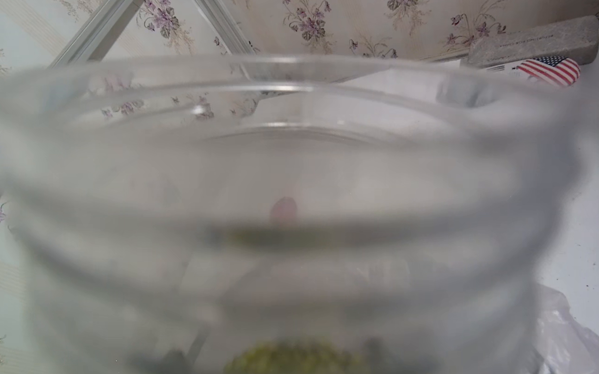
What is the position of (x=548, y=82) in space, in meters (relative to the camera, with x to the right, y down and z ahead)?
(0.354, -0.140, 0.474)

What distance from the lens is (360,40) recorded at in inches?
30.10

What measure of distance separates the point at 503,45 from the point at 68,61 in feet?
2.42

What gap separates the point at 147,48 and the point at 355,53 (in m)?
0.48

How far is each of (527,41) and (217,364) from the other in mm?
614

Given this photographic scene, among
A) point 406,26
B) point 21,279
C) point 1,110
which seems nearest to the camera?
point 1,110

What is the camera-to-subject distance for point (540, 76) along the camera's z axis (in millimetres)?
478

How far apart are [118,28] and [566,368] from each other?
2.483ft

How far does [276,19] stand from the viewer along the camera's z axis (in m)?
0.78

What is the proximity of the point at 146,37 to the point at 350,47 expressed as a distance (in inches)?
18.55

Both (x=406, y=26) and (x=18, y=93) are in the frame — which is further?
(x=406, y=26)

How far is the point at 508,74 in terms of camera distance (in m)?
0.50

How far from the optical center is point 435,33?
0.70 metres

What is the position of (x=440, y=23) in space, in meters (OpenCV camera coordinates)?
(0.290, -0.318, 0.680)

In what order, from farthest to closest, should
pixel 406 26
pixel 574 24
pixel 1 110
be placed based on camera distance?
1. pixel 406 26
2. pixel 574 24
3. pixel 1 110

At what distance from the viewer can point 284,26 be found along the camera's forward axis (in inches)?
31.19

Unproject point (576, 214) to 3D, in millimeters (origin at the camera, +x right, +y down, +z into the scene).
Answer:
(332, 32, 397)

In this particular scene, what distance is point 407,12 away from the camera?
0.68 metres

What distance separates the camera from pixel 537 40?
0.51 meters

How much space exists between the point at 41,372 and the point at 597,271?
78.2cm

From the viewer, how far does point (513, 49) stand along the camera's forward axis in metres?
0.52

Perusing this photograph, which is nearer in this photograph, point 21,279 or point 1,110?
point 1,110
